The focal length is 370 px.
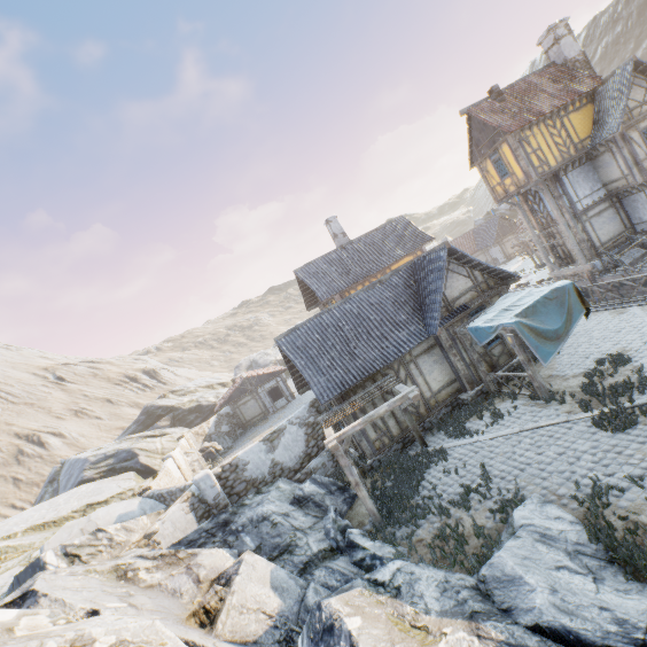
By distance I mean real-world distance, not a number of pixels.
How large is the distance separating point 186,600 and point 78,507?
53.7ft

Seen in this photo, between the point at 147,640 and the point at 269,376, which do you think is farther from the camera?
the point at 269,376

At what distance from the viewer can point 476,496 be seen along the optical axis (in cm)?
993

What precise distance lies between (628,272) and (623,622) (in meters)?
20.0

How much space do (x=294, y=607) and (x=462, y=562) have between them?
3866 millimetres

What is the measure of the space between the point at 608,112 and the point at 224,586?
27657 mm

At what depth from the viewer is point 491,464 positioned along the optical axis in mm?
10830

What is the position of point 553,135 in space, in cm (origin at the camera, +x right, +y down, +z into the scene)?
(1334, -1084, 2050)

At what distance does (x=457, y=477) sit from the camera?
1115 cm

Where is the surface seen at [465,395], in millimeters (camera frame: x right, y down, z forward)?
(6006, 3033, 15281)

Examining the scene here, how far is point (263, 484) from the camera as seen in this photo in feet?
51.4

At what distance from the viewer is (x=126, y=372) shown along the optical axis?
249ft

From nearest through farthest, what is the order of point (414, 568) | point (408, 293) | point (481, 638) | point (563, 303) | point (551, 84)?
1. point (481, 638)
2. point (414, 568)
3. point (563, 303)
4. point (408, 293)
5. point (551, 84)

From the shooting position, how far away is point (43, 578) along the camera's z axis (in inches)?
304

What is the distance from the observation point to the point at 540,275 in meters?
29.8

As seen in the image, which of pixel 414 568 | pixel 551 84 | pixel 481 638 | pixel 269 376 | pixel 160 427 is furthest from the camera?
pixel 160 427

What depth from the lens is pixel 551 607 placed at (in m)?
5.53

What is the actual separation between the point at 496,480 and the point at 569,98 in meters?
22.1

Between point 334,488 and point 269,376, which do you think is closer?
point 334,488

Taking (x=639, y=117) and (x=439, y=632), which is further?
(x=639, y=117)

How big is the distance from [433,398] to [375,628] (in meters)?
10.6

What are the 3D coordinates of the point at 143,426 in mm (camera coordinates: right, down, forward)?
(-21067, 12120, 44513)

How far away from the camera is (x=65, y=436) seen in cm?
5439
